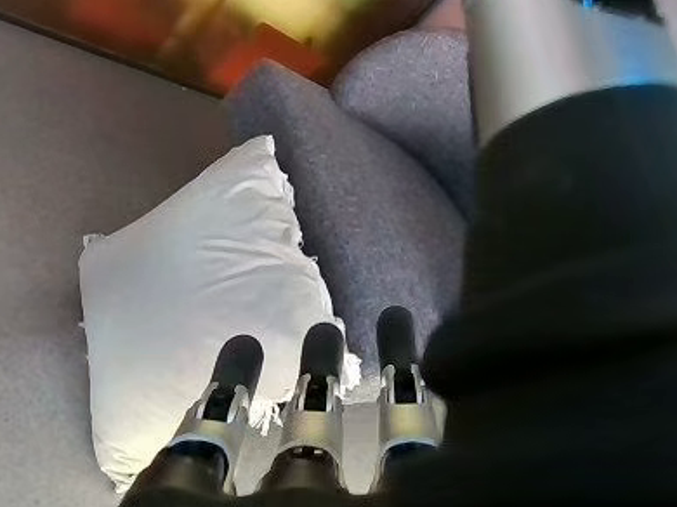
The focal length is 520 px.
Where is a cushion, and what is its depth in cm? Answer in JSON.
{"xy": [200, 308], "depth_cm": 64.6}
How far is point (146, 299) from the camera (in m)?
0.680
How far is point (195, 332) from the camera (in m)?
0.640
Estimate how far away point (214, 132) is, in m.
1.376
